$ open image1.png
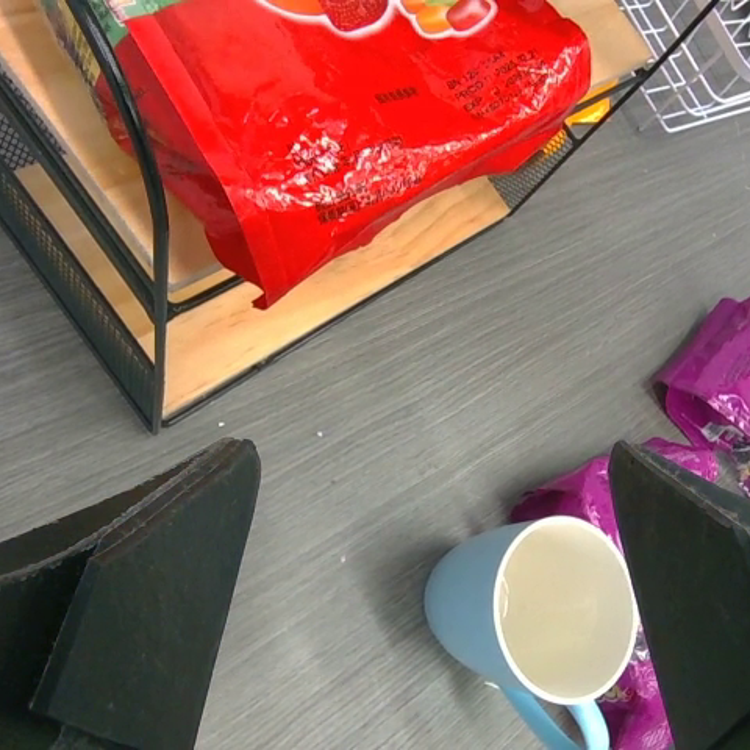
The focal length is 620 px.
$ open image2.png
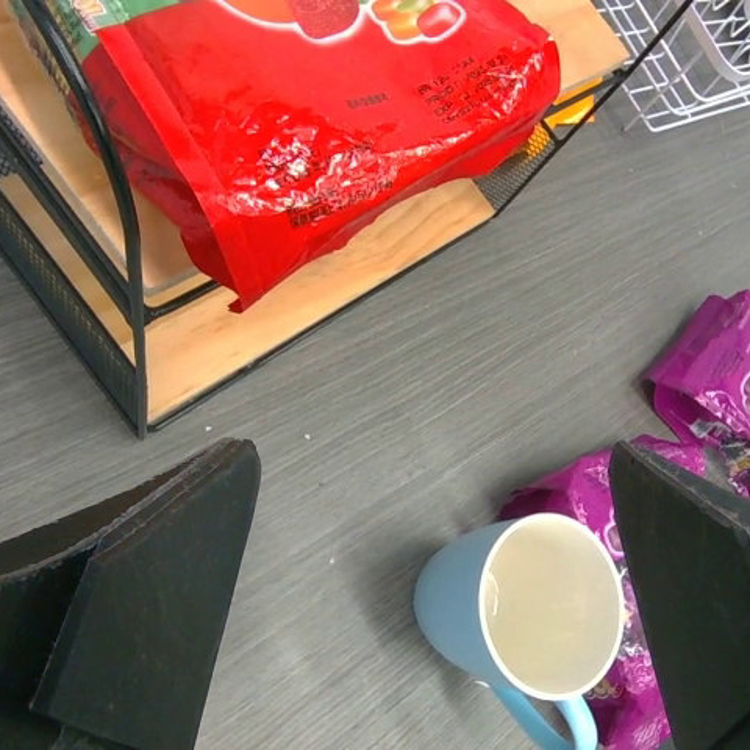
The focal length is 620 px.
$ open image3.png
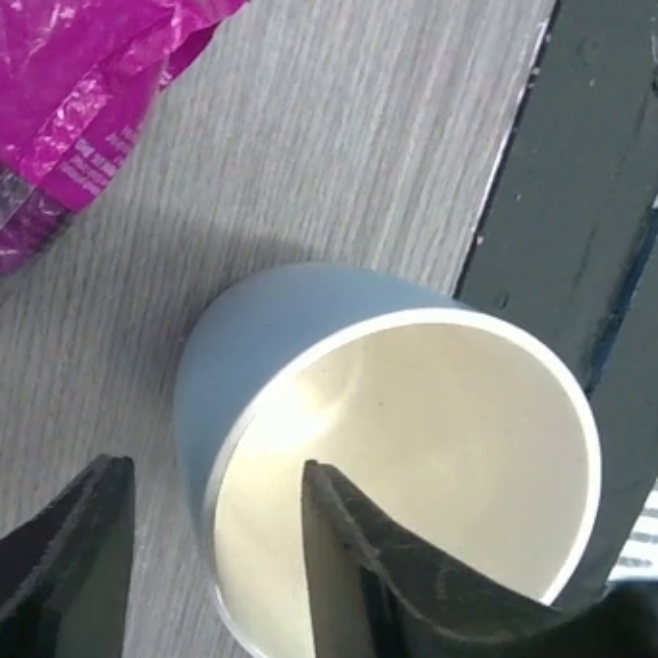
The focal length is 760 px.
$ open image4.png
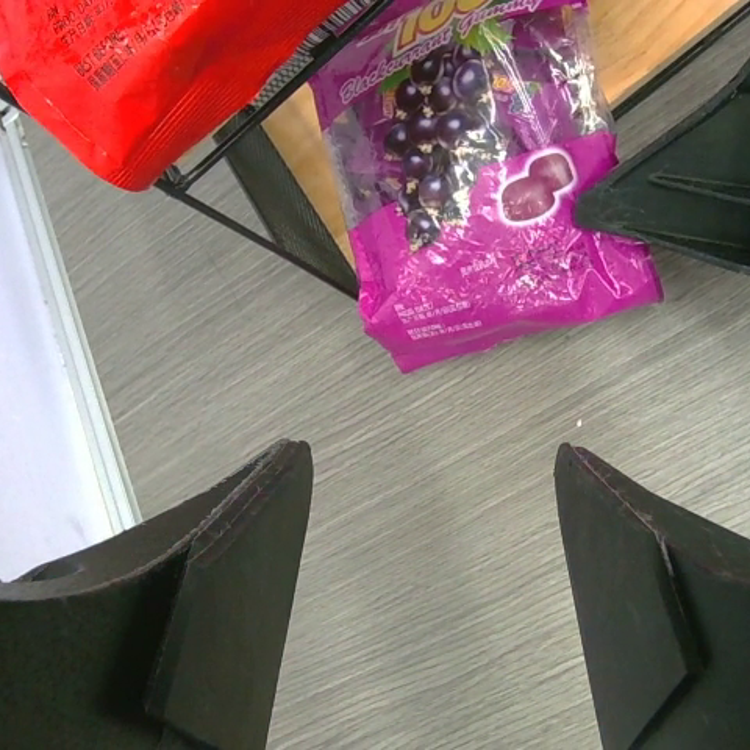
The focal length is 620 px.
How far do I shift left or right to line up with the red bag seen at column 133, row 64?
Left: 2.8 in.
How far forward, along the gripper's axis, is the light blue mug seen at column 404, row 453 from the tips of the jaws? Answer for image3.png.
1.6 in.
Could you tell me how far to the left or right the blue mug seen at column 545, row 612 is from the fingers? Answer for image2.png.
Right: 2.3 in.
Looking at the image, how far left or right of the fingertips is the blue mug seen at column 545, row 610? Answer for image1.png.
Right: 2.3 in.
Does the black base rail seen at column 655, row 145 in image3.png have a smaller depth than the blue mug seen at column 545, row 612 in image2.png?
Yes.
